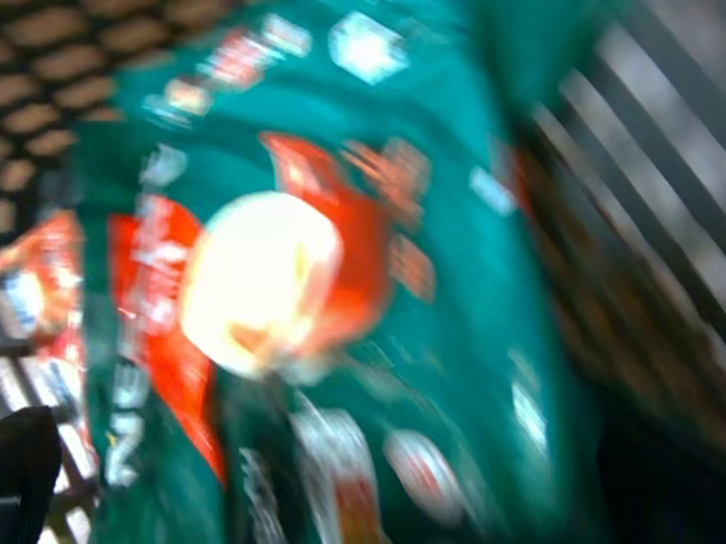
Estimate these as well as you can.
1. Can you tell how far the surface at (298, 108) is from the camera in mm?
Roughly 167 millimeters.
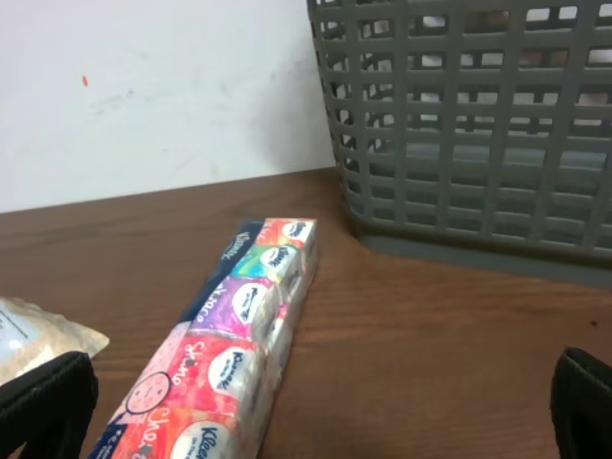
2. Can you tell how far the surface at (332, 72) is from the camera in mm?
Roughly 326 millimeters.
